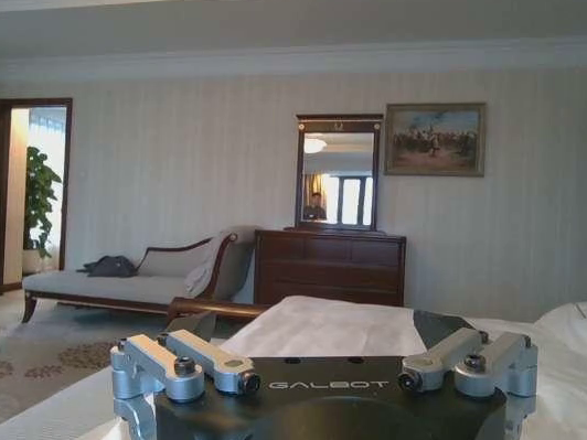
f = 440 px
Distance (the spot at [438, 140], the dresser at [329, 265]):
1.35 meters
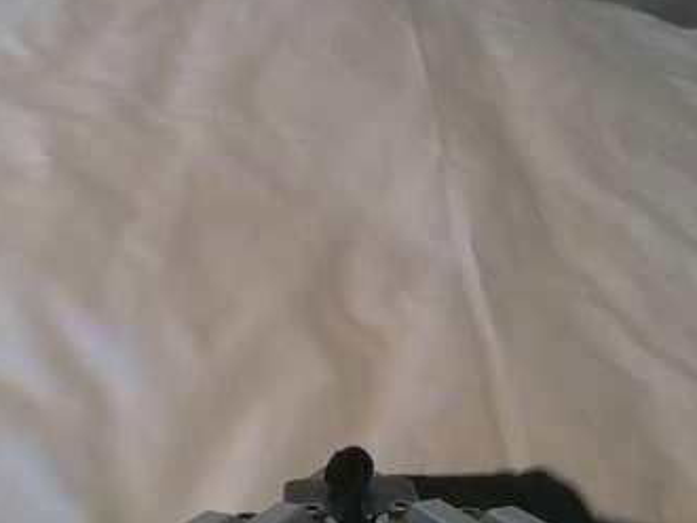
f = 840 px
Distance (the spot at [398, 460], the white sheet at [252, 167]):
0.25 meters
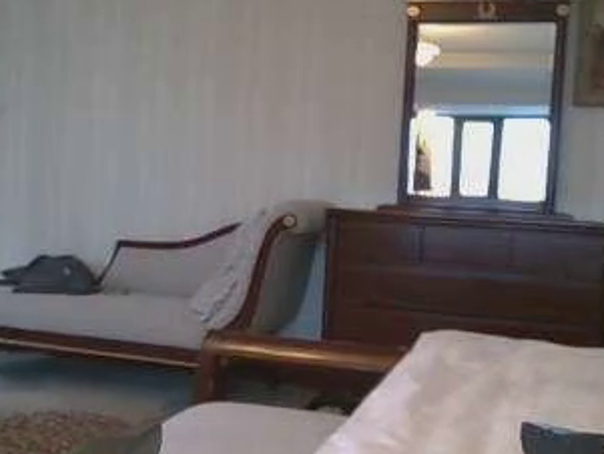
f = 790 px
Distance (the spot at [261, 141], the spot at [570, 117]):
1.38 meters
